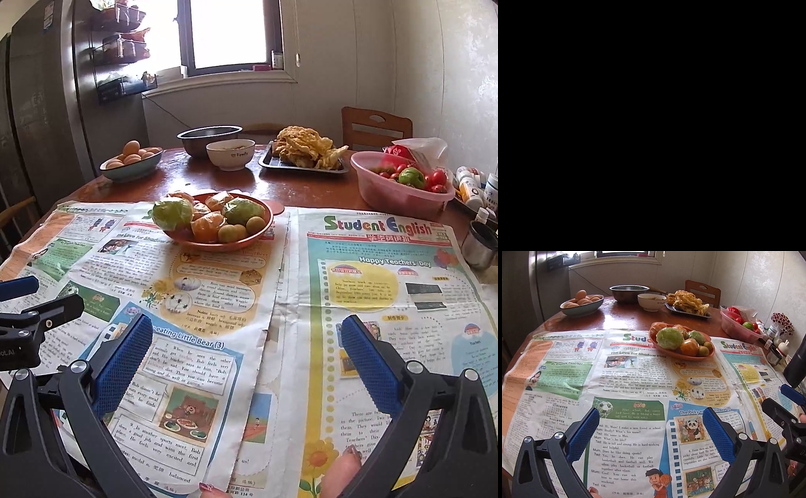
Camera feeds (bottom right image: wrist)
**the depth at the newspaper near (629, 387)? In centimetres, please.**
20.1 cm.

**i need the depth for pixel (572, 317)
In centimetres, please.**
37.3 cm.

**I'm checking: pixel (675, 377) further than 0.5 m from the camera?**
No.

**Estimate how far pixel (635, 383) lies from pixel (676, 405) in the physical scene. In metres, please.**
0.074 m.

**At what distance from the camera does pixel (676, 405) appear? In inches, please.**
7.4 in.

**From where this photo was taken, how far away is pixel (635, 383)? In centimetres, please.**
20.8 cm.

